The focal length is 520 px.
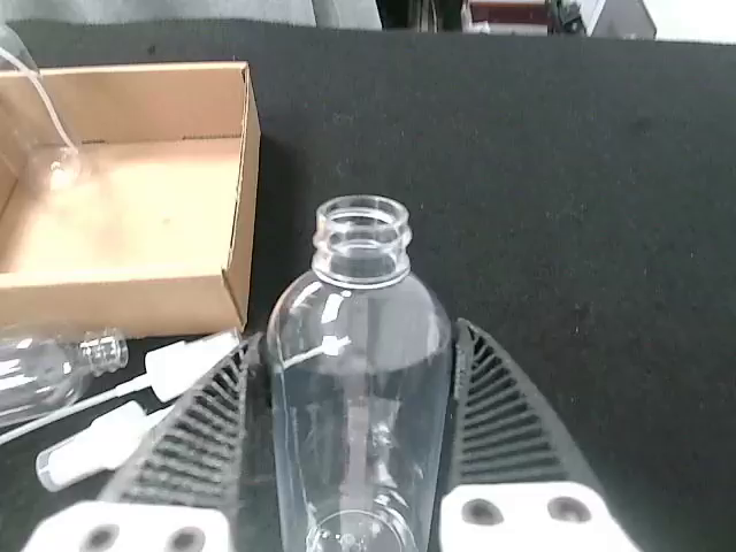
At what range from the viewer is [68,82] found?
12.52 inches

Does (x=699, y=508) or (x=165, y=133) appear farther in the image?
(x=165, y=133)

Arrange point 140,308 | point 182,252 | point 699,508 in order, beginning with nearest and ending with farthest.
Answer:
point 699,508
point 140,308
point 182,252

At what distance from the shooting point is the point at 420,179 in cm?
31.3

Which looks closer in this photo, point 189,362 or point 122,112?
point 189,362

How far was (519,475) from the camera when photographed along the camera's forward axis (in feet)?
0.273

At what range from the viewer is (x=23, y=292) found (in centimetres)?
22.9

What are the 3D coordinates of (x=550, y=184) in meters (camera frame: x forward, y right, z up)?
(0.308, 0.111, 0.050)

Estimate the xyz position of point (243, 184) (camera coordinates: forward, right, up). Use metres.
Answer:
(0.263, -0.060, 0.043)

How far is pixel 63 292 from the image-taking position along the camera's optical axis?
231mm

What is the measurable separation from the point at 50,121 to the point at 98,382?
0.610ft

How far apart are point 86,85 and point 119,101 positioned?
0.064ft

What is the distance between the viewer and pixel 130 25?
1.367 ft

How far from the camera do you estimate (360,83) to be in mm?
367

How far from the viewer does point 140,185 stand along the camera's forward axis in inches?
12.58

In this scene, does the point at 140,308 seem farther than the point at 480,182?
No

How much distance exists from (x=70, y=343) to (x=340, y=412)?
0.180 metres

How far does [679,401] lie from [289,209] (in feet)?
0.715

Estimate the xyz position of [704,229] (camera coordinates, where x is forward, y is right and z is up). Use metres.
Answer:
(0.286, 0.187, 0.021)

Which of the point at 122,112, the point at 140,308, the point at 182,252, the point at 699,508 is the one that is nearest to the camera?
the point at 699,508

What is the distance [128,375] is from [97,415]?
2.2 centimetres

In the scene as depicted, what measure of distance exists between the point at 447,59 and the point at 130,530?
0.372 m

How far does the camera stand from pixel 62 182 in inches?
12.70
